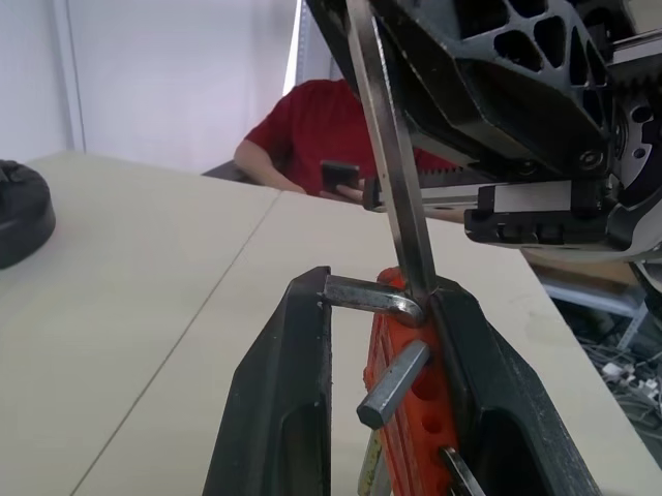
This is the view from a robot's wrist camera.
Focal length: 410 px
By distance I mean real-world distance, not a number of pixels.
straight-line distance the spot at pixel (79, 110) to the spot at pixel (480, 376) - 104.2 cm
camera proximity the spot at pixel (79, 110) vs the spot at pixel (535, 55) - the spot at pixel (535, 55)
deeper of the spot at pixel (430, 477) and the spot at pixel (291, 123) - the spot at pixel (291, 123)
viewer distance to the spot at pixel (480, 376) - 6.3 cm
